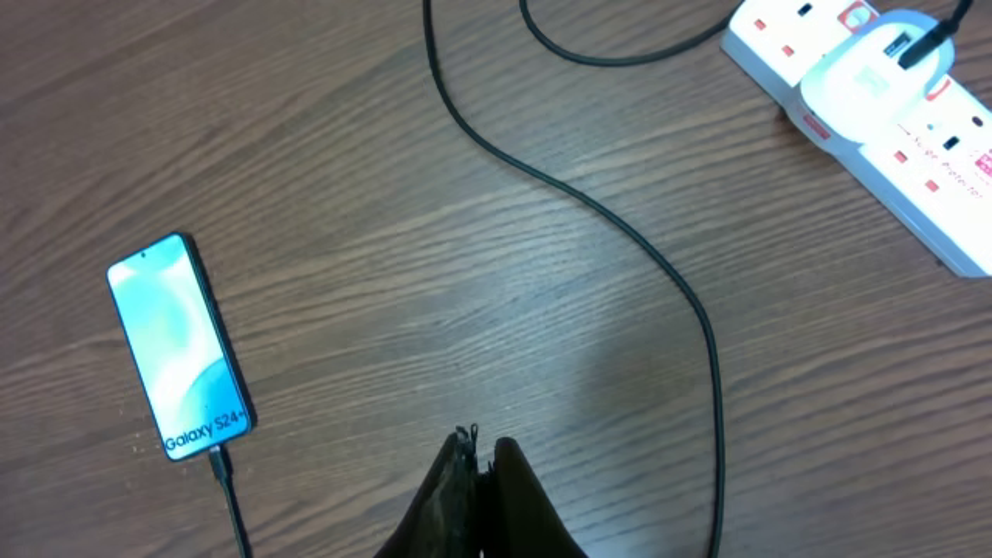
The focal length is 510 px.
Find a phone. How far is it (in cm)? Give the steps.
Position in the image: (160, 289)
Endpoints: (146, 248), (213, 445)
Apparent size = sqrt((213 - 146)**2 + (445 - 248)**2) = 208 px
Real size ~ 15.7 cm
Distance from the camera = focal length * real size / apparent size = 510 * 15.7 / 208 = 38.5 cm
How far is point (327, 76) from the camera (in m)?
0.369
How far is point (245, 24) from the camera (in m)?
0.384
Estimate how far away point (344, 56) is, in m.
0.368
